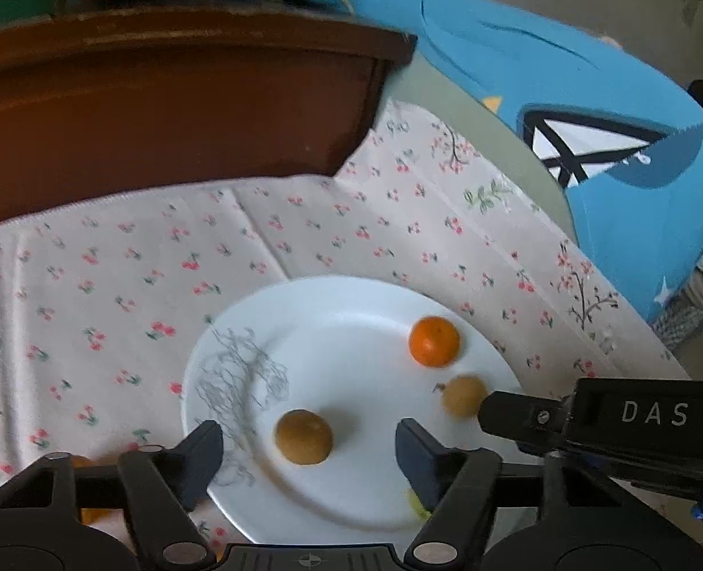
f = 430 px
1. How far are the brown kiwi near (303, 437) and the brown wooden cabinet near (128, 119) from each other? A rough figure will do.
about 28 centimetres
2. What's the depth of the tangerine near (432, 341) in this frame? A rough figure will do.
about 26 centimetres
3. Which one is closer to the lens, the brown kiwi near (303, 437) or the blue cushion near (626, 170), in this image?
the brown kiwi
4. Is the brown wooden cabinet near (128, 119) more than 60 centimetres from where the picture was taken? (yes/no)
no
5. depth from camera for the white plate near (357, 308)
A rough figure will do.
about 29 centimetres
